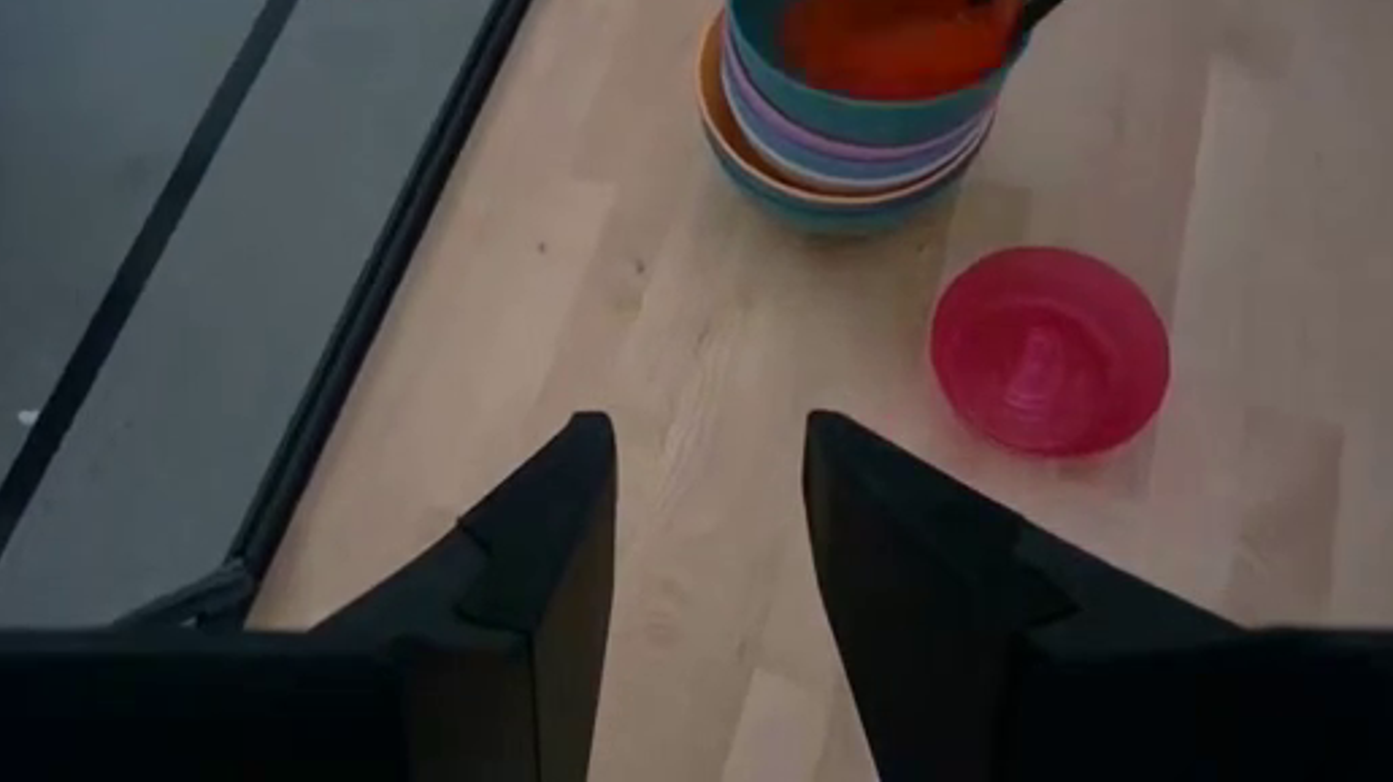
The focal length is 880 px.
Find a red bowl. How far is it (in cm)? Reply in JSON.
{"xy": [1050, 336], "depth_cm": 50.3}
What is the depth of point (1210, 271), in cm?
50.4
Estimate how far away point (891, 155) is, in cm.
44.2
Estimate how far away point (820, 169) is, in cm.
45.8
